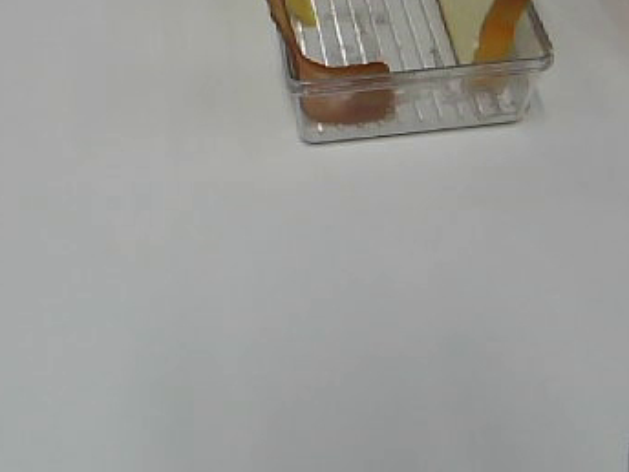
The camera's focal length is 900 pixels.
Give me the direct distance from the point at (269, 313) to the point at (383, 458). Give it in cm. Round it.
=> Close to 8 cm.
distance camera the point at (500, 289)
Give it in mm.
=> I'd estimate 424 mm.
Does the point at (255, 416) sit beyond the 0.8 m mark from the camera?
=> No.
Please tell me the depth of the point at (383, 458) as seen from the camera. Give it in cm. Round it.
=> The depth is 37 cm.
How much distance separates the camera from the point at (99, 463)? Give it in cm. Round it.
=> Looks like 37 cm.
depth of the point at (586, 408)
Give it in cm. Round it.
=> 39 cm, roughly.
